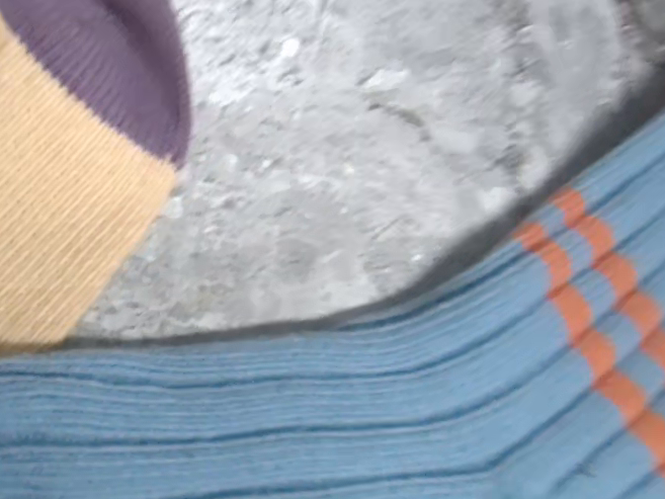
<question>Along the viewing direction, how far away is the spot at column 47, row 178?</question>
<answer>12.3 centimeters</answer>
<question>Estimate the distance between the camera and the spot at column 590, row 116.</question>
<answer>22.3 centimeters</answer>
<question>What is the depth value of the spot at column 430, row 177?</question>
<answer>18.2 centimeters</answer>
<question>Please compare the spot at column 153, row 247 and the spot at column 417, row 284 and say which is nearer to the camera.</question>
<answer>the spot at column 153, row 247</answer>
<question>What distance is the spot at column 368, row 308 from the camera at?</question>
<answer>15.8 centimeters</answer>
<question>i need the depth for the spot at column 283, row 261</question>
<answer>14.9 centimeters</answer>
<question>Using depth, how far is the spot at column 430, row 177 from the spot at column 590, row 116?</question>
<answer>6.1 centimeters</answer>
